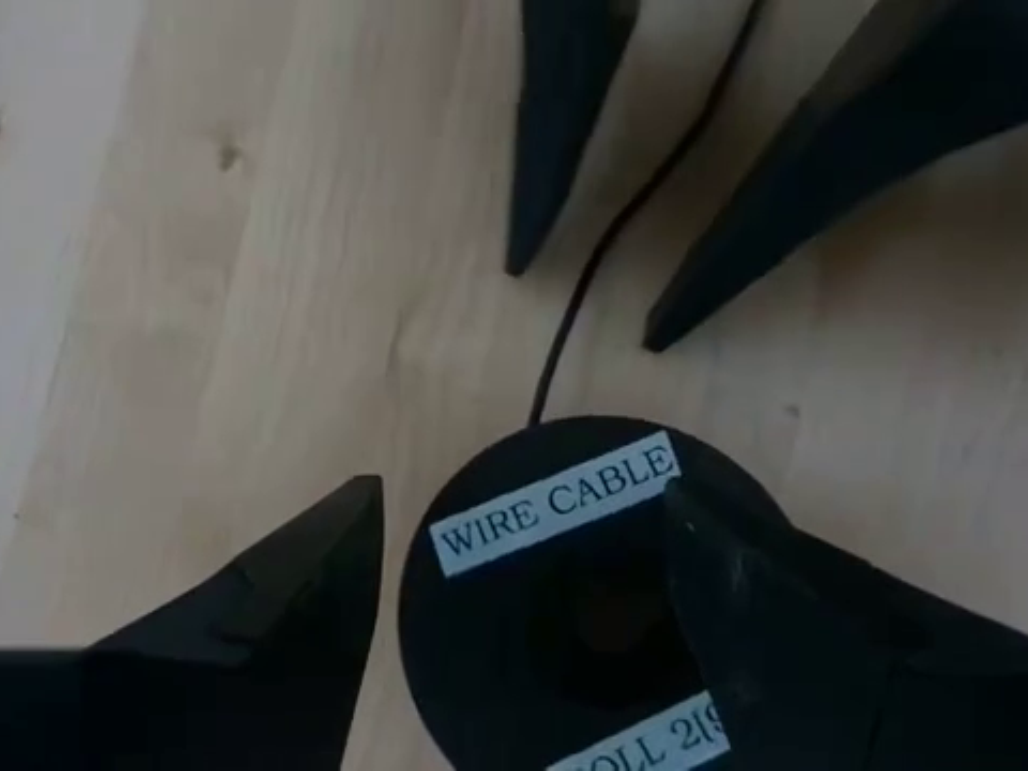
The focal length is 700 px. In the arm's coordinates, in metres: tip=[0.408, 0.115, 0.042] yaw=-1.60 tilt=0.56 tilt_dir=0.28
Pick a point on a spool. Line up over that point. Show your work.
Spool: pixel (596, 579)
Where the gripper would land: (532, 512)
Gap right in the image ≈ 0.011 m
Gap up in the image ≈ -0.011 m
Image right, in the arm's axes = (cos(yaw), sin(yaw)) = (cos(-1.60), sin(-1.60)) = (-0.029, -1.000)
Image up, in the arm's axes = (-sin(yaw), cos(yaw)) = (1.000, -0.029)
Move = gap right × image right + gap up × image up = 0.011 × (-0.029, -1.000) + (-0.011) × (1.000, -0.029) = (-0.011, -0.011) m
Goal = tip + move = (0.408, 0.115) + (-0.011, -0.011) = (0.397, 0.104) m
Length of the move = √((-0.011)² + (-0.011)²) = 0.016 m
Lined up before moving (within 0.02 m)? 0.016 < 0.02, so yes
